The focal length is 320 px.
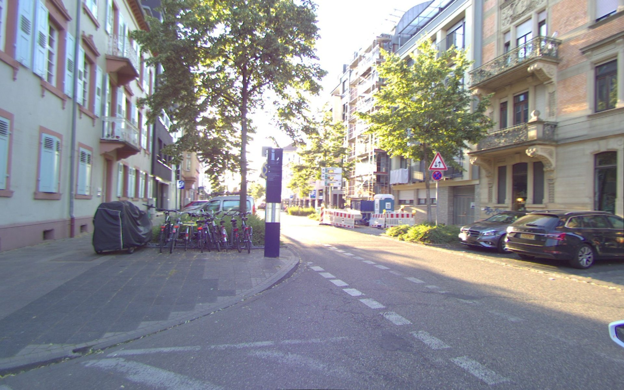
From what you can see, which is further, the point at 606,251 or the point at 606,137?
the point at 606,137

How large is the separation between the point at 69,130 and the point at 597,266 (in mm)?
16255

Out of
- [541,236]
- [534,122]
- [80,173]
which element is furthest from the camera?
[534,122]

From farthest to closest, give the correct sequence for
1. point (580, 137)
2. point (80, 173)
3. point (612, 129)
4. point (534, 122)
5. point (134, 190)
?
point (134, 190)
point (534, 122)
point (580, 137)
point (612, 129)
point (80, 173)

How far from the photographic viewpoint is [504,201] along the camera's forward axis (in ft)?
58.2

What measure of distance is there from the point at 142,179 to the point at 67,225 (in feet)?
36.9

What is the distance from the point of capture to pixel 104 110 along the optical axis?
1473cm

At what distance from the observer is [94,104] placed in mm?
12761

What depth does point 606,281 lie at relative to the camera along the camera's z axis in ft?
22.7

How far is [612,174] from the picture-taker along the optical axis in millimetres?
12913

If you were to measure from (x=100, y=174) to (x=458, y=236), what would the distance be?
49.3ft

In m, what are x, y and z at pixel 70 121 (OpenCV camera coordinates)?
(-8.17, -2.44, 10.71)

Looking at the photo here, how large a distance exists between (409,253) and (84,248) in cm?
904

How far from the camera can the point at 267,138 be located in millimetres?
15073

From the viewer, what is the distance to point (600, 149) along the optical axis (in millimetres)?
13522

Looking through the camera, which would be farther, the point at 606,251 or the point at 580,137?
the point at 580,137

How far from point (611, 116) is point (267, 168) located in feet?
46.8

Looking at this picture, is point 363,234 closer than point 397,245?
No

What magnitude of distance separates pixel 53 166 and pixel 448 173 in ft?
67.9

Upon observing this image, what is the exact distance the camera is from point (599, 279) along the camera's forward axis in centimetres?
710

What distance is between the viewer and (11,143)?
7.90 meters

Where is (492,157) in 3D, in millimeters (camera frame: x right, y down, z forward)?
(10352, -2209, 18639)

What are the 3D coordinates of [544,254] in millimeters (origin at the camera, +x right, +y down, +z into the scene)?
(6065, 1435, 8416)
